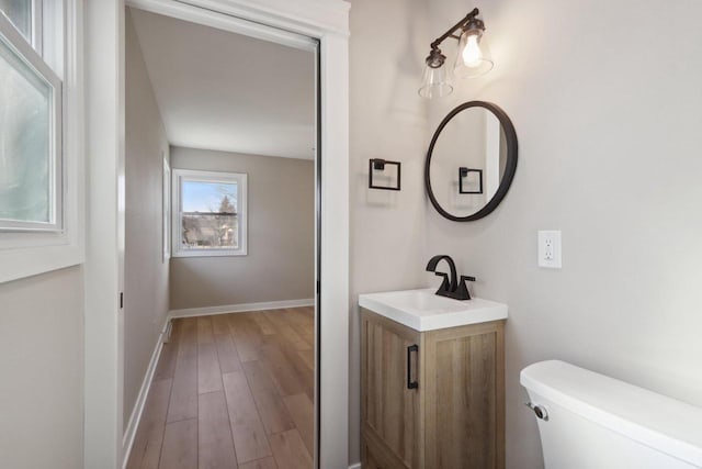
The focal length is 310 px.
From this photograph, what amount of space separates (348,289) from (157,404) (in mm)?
1758

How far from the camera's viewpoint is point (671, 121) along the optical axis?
33.3 inches

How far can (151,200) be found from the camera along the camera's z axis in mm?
2756

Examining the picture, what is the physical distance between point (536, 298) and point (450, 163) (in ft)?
2.39

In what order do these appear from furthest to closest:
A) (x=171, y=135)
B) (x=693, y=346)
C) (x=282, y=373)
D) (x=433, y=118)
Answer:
(x=171, y=135) > (x=282, y=373) > (x=433, y=118) > (x=693, y=346)

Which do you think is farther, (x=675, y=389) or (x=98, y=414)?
(x=98, y=414)

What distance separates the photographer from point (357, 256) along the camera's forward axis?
1.56 meters

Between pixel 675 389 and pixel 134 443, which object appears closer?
pixel 675 389

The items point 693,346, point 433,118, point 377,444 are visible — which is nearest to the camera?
point 693,346

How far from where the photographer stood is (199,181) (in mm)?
4590

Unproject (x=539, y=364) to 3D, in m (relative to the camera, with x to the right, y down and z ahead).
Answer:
(0.61, 0.42, 1.02)

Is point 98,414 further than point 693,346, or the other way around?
point 98,414

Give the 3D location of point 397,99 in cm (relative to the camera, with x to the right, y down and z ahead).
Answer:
(25, -71, 165)

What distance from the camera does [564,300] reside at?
110 centimetres

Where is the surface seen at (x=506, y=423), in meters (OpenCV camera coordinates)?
(0.63, 0.77, 1.28)

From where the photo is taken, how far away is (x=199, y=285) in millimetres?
4590

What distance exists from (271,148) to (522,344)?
420 cm

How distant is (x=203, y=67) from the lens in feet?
7.91

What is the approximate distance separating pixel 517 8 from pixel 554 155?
0.64 meters

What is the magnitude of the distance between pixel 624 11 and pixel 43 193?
180 centimetres

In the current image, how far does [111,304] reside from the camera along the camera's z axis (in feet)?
3.70

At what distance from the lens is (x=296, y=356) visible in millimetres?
3086

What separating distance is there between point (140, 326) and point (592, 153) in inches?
106
